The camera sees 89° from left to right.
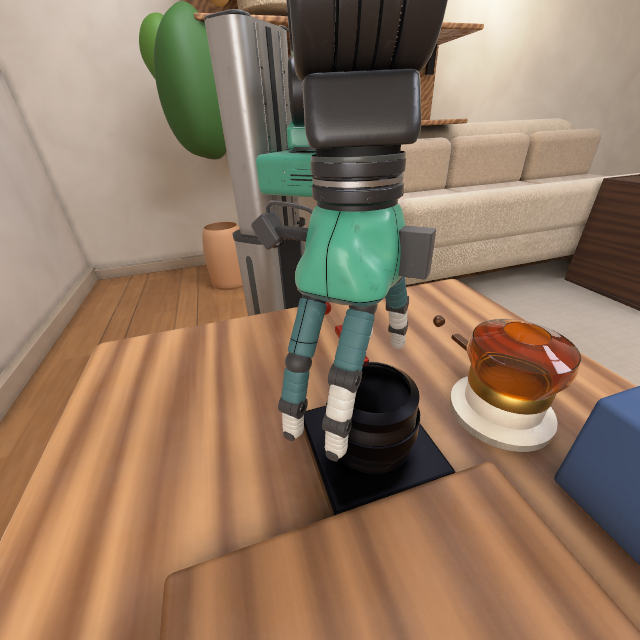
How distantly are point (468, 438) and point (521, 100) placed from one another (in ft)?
12.314

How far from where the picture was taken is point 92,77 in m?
2.001

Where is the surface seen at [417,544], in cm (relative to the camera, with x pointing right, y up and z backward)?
(6.1, -14.0, -20.1)

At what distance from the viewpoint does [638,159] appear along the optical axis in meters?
3.667

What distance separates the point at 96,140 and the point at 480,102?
3.052m

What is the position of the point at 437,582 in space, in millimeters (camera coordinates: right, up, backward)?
(67, -151, -184)

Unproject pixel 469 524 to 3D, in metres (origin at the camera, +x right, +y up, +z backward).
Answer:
(0.098, -0.134, -0.210)

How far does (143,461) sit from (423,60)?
1.160 feet

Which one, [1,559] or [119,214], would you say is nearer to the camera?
[1,559]

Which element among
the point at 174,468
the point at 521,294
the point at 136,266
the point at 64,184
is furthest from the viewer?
the point at 136,266

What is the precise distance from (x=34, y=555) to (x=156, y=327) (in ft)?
6.038

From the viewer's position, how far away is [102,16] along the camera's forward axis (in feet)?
6.196

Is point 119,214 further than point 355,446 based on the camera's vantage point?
Yes

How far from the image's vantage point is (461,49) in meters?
2.554

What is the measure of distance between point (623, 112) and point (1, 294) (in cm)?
534.6

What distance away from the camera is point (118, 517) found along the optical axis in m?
0.244

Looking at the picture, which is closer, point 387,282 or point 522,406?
point 387,282

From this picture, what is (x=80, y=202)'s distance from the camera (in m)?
2.293

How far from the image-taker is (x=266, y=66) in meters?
0.658

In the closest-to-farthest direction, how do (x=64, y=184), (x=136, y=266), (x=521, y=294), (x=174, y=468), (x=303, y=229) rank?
(x=303, y=229) → (x=174, y=468) → (x=521, y=294) → (x=64, y=184) → (x=136, y=266)

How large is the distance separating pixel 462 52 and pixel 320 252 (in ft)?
11.032

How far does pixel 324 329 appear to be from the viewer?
45.5 cm

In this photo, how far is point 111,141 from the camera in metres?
2.180
